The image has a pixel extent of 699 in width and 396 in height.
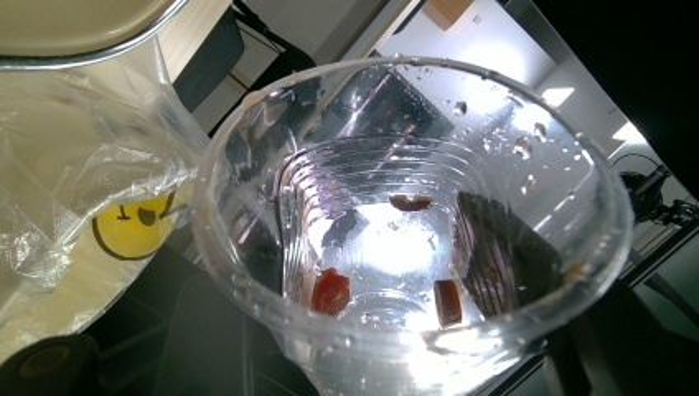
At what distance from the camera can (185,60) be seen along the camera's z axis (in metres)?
0.44

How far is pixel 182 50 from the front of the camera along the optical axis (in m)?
0.42

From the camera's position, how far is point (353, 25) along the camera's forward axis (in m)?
1.47

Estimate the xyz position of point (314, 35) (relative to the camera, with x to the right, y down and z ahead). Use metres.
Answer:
(-0.143, -0.667, 1.471)

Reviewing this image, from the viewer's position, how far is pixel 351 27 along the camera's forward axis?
4.820 ft

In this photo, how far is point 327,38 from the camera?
1476 mm

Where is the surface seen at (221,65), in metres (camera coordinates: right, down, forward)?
(-0.418, -0.435, 1.174)

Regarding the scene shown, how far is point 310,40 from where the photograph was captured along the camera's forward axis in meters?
1.47

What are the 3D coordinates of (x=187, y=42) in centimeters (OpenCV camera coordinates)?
(-18.9, -18.2, 41.7)

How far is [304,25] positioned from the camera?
57.60 inches

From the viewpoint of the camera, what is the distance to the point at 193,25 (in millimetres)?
405

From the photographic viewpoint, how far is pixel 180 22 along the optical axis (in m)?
0.38
